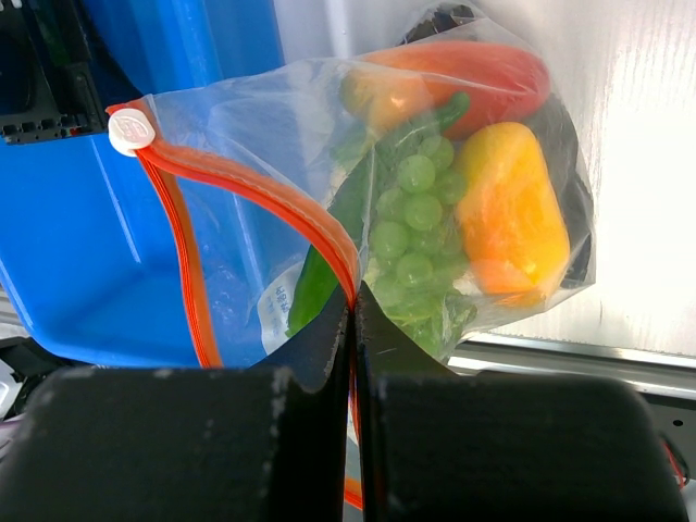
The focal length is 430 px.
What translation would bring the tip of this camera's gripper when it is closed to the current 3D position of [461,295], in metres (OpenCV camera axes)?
(0.072, 0.010, 0.108)

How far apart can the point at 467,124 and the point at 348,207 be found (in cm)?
8.7

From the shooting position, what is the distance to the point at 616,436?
2.9cm

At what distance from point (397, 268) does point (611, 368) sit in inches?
8.93

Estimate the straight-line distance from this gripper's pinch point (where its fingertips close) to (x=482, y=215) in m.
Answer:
0.132

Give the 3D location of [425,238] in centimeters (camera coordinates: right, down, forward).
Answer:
(4.7, -0.8, 24.8)

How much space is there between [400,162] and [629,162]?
170 mm

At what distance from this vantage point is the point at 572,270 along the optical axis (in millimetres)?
308

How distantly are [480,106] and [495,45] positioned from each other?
46 millimetres

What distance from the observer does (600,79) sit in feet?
0.906

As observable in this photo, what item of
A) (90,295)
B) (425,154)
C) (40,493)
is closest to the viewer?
(40,493)

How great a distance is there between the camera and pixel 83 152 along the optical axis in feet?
1.396

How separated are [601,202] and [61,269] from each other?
19.28 inches

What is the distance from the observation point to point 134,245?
48.4cm

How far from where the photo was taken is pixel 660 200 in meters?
0.287

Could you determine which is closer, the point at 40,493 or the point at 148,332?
the point at 40,493

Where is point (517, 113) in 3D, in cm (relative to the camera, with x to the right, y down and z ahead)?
(10.5, -8.4, 25.5)

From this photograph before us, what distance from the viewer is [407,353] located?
0.095m

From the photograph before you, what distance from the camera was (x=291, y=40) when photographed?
1.146 feet

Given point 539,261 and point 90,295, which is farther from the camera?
point 90,295

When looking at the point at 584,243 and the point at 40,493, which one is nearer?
the point at 40,493

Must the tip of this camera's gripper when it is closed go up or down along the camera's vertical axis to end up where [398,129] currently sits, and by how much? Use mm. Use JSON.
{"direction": "up", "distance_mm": 88}

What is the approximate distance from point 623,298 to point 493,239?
15.3 cm

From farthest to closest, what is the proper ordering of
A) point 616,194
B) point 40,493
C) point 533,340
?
1. point 533,340
2. point 616,194
3. point 40,493

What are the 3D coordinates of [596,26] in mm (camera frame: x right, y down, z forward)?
(162, -144, 268)

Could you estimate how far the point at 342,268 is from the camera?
5.35 inches

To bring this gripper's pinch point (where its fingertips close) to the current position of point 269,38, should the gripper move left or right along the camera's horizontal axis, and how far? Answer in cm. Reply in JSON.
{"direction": "left", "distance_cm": 5.5}
